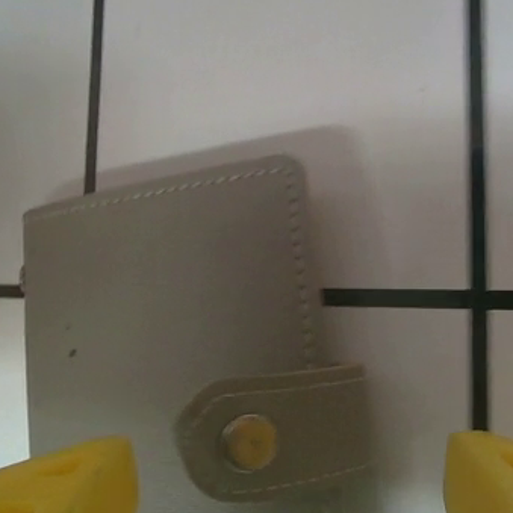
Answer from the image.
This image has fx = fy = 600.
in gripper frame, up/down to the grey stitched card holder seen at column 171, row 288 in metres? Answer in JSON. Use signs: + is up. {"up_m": 0.005}
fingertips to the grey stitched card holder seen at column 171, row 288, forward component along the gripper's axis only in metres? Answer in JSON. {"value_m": 0.045}
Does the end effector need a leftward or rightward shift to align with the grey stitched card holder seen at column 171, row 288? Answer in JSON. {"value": "left"}
